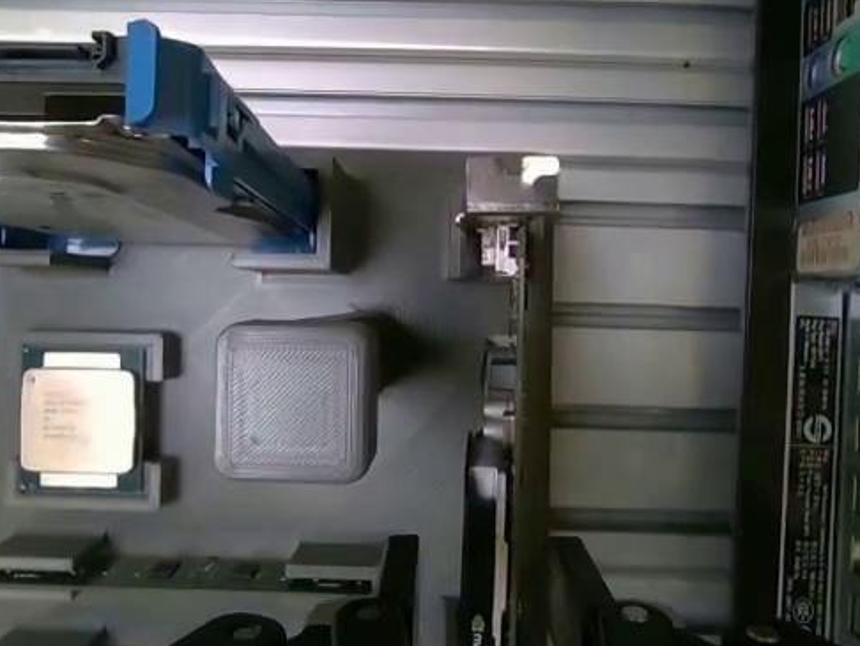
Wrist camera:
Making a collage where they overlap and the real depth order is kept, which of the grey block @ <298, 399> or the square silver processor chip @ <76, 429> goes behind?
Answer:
the square silver processor chip
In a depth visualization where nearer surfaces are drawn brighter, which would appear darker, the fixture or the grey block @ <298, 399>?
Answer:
the fixture
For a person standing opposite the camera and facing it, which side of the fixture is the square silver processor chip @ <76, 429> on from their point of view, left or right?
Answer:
right
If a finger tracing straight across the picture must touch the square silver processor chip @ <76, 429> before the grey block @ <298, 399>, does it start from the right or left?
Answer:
left
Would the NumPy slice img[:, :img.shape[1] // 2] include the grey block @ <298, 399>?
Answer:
yes
